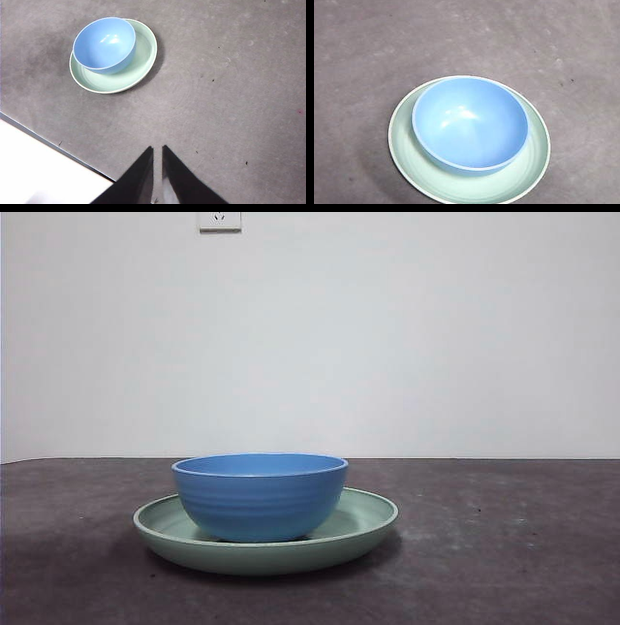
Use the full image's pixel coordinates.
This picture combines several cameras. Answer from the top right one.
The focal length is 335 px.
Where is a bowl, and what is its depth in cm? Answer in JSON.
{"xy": [469, 122], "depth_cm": 44.6}
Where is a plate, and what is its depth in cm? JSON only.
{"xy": [519, 177], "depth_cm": 41.2}
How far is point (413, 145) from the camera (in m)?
0.407
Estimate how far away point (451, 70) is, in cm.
50.6
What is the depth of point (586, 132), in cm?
49.4
